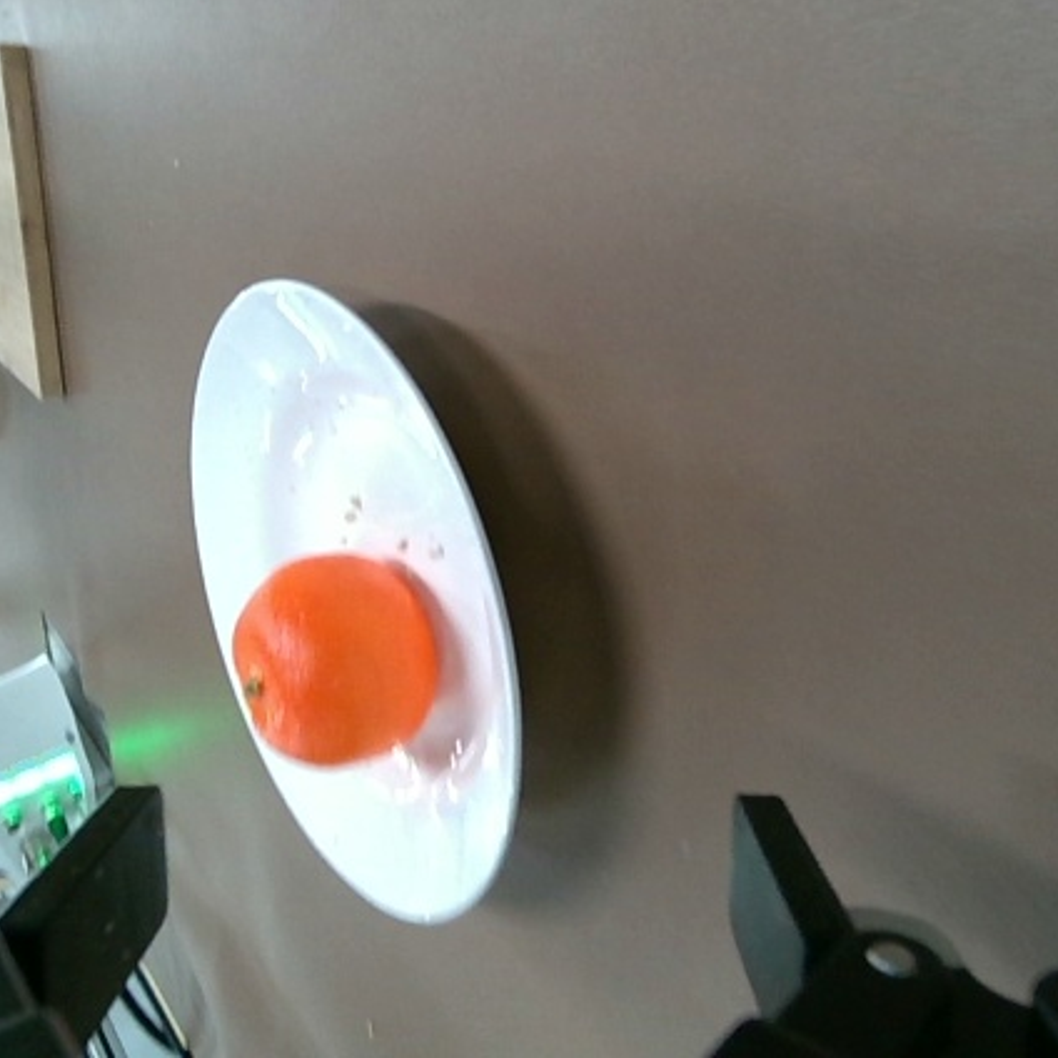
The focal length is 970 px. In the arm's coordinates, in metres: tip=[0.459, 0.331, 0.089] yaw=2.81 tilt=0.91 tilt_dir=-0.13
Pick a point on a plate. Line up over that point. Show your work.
Plate: pixel (323, 452)
Spot straight below the gripper: (799, 645)
Offset right in the image ≈ -0.208 m
Offset up in the image ≈ 0.006 m
Image right, in the arm's axes = (cos(yaw), sin(yaw)) = (cos(2.81), sin(2.81)) = (-0.946, 0.326)
Image up, in the arm's axes = (-sin(yaw), cos(yaw)) = (-0.326, -0.946)
Move = offset right * image right + offset up * image up = -0.208 * (-0.946, 0.326) + 0.006 * (-0.326, -0.946) = (0.195, -0.073) m
New position = tip + move = (0.459, 0.331) + (0.195, -0.073) = (0.654, 0.258) m
Length of the move = sqrt(0.195^2 + (-0.073)^2) = 0.208 m
Already lined up (within 0.02 m)? 0.208 >= 0.02, so no
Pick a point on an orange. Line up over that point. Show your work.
Orange: pixel (333, 647)
Spot straight below the gripper: (799, 645)
Offset right in the image ≈ -0.138 m
Offset up in the image ≈ -0.037 m
Image right, in the arm's axes = (cos(yaw), sin(yaw)) = (cos(2.81), sin(2.81)) = (-0.946, 0.326)
Image up, in the arm's axes = (-sin(yaw), cos(yaw)) = (-0.326, -0.946)
Move = offset right * image right + offset up * image up = -0.138 * (-0.946, 0.326) + (-0.037) * (-0.326, -0.946) = (0.143, -0.010) m
New position = tip + move = (0.459, 0.331) + (0.143, -0.010) = (0.602, 0.321) m
Length of the move = sqrt(0.143^2 + (-0.010)^2) = 0.143 m
Already lined up (within 0.02 m)? 0.143 >= 0.02, so no
